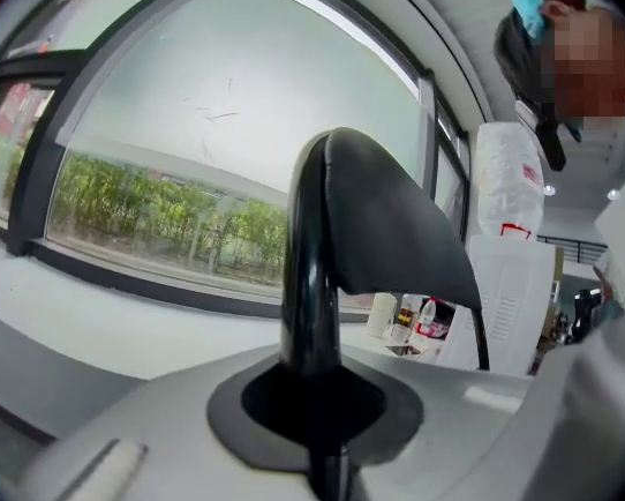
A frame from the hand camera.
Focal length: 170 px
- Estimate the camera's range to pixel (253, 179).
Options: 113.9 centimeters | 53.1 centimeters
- 53.1 centimeters
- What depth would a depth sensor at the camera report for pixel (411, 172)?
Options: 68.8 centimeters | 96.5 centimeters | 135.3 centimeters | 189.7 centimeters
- 96.5 centimeters
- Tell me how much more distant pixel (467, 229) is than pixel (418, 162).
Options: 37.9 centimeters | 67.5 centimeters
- 37.9 centimeters
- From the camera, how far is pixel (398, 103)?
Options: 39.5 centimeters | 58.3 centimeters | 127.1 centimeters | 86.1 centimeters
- 86.1 centimeters
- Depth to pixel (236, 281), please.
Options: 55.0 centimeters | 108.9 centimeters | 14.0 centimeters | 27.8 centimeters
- 55.0 centimeters
